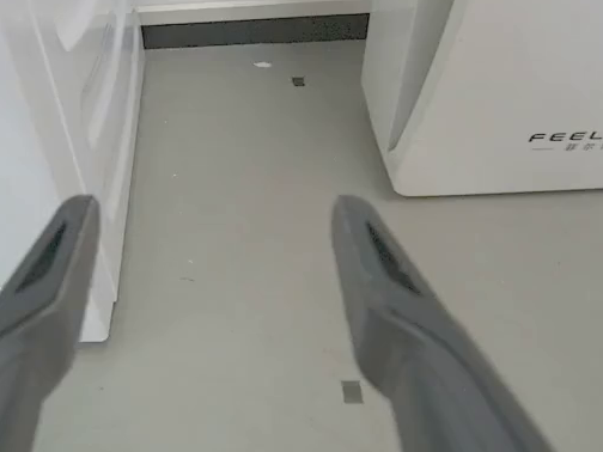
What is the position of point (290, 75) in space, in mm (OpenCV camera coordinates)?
(-16, -214, 833)

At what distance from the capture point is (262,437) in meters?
0.508

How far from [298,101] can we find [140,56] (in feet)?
0.765

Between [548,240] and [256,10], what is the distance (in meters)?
0.489

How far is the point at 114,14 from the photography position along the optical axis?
0.603 metres

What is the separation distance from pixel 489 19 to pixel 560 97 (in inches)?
4.84

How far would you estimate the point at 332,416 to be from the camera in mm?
525

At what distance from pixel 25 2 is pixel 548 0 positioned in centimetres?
39.0

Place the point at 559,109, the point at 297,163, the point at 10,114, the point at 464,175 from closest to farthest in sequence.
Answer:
the point at 10,114, the point at 559,109, the point at 464,175, the point at 297,163

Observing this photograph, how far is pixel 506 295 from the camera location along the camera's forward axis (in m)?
0.617

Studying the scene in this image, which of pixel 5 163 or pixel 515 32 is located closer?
pixel 5 163

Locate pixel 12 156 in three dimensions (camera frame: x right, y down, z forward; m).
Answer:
(-0.176, -0.042, 0.336)

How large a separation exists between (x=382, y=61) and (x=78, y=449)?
1.612 feet

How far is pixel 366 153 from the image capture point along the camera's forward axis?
73.6cm

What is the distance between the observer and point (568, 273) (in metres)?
0.638

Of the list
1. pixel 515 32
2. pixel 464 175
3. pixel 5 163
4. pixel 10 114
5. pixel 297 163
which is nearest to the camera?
pixel 10 114

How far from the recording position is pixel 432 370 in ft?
0.273

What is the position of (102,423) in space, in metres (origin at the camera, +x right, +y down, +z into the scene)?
(-0.171, 0.171, 0.500)

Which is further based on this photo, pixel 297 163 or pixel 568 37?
pixel 297 163

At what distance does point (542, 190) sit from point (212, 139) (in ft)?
1.268

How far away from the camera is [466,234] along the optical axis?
664mm

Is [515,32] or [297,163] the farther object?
[297,163]

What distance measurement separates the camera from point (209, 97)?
31.48 inches
